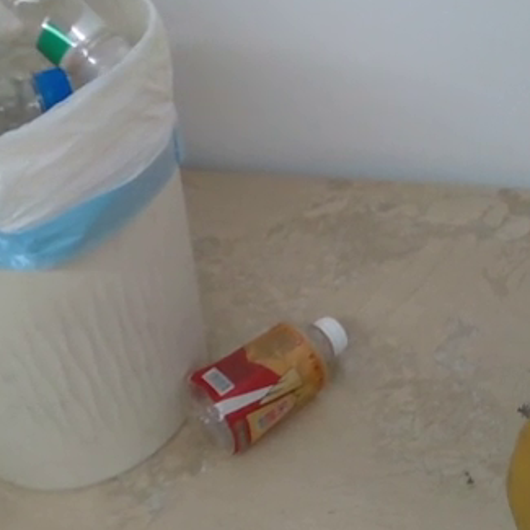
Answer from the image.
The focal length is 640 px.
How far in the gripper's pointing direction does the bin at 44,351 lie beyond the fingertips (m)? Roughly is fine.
0.23 meters ahead.

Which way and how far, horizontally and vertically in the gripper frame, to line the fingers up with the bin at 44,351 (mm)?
Aligning the claw with the bin at 44,351 in the end effector's frame takes 85 millimeters left and 164 millimeters down.

